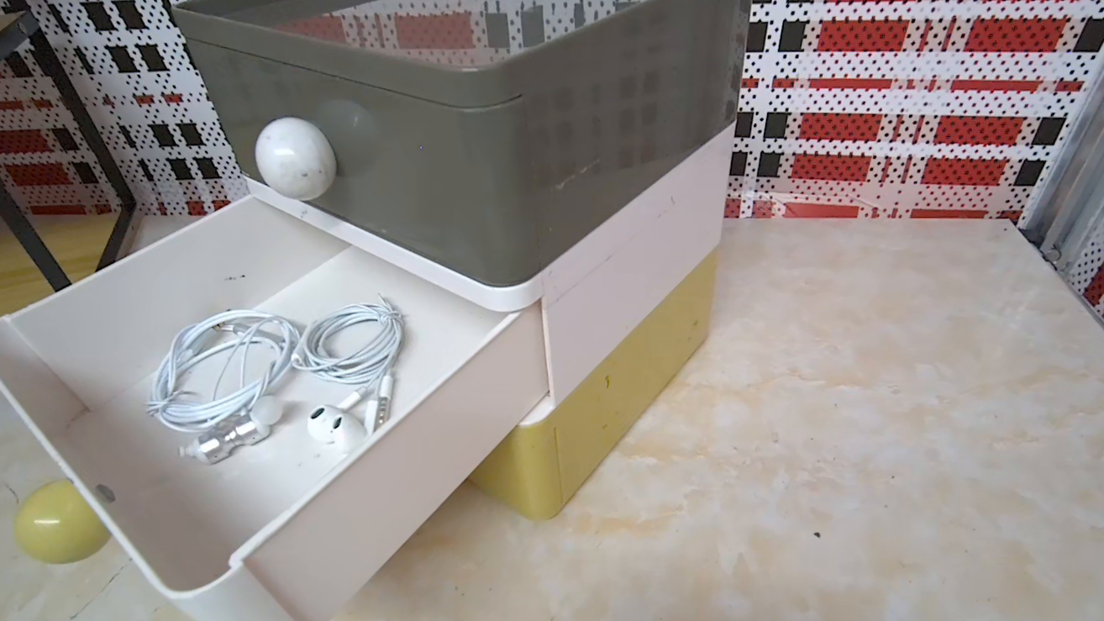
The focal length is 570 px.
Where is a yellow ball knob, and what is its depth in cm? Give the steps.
Location: (62, 534)
Opposite edges: (33, 493), (78, 560)
Apparent size = √((78 - 33)² + (560 - 493)²) = 81 px
Real size ≈ 2.8 cm
Distance = focal length × real size / apparent size = 570 × 2.8 / 81 = 19.7 cm
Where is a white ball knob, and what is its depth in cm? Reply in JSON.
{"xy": [291, 145], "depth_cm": 21.7}
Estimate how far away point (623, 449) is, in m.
0.348
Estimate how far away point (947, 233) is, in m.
0.501
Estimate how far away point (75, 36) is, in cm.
51.8
